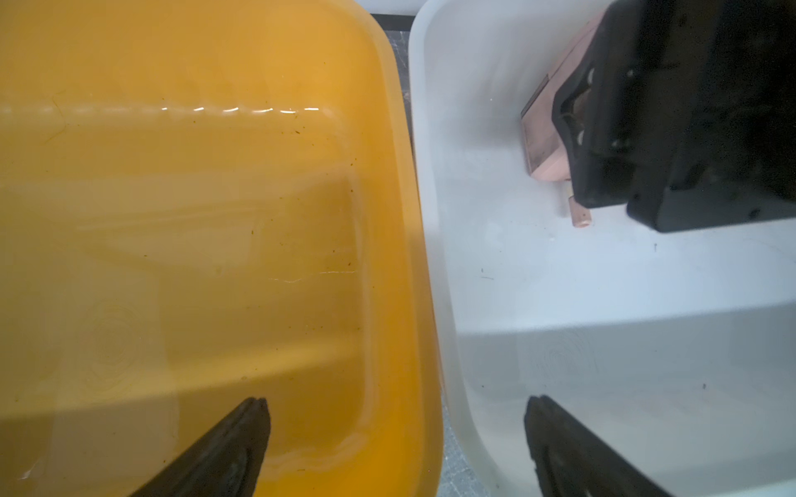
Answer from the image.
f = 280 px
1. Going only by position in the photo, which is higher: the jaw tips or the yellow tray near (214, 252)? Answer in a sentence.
In the photo, the yellow tray near (214, 252) appears higher than the jaw tips.
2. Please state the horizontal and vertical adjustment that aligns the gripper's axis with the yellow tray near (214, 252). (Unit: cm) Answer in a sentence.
11.1 centimeters to the left and 1.1 centimeters up should do it.
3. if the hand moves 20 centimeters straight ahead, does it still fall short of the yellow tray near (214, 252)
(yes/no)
No
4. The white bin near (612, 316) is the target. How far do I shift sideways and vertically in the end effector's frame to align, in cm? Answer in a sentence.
In the gripper's frame, pointing the fingers straight at the white bin near (612, 316) calls for a shift of 15.1 centimeters to the right and 3.7 centimeters down.
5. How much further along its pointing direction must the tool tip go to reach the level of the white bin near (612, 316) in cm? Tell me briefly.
9.1 centimeters from the fingertips.
